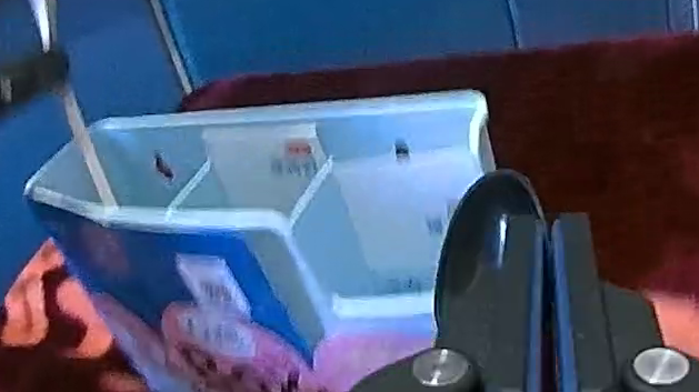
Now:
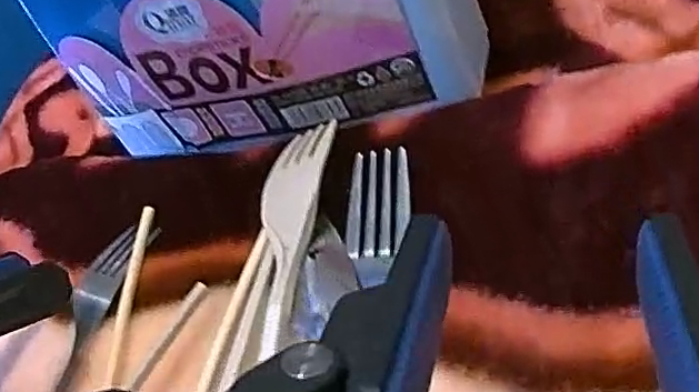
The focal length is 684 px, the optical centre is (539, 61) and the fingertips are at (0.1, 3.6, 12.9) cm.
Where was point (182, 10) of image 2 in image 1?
[230, 330]
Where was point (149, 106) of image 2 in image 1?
[182, 377]
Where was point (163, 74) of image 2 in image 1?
[202, 366]
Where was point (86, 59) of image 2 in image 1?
[119, 316]
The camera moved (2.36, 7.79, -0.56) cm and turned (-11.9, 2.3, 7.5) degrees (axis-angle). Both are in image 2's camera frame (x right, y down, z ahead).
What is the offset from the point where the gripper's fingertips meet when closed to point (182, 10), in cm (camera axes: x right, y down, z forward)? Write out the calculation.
Same point in image 1: (230, 330)
Lens distortion: too large to triangulate
Depth ≈ 21.6 cm
Right of the camera ≈ -12.5 cm
Down from the camera ≈ -1.8 cm
From the fingertips = (right, down, depth) − fingertips = (-12.5, -1.8, 21.6) − (0.1, 3.6, 12.9) = (-12.6, -5.4, 8.7) cm
Would the fingertips close on that exact spot? no
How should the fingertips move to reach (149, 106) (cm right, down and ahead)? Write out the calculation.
Same point in image 1: (182, 377)
Lens distortion: too large to triangulate
Depth ≈ 25.2 cm
Right of the camera ≈ -16.3 cm
Down from the camera ≈ 1.9 cm
From the fingertips = (right, down, depth) − fingertips = (-16.3, 1.9, 25.2) − (0.1, 3.6, 12.9) = (-16.4, -1.7, 12.3) cm
Would the fingertips close on that exact spot? no
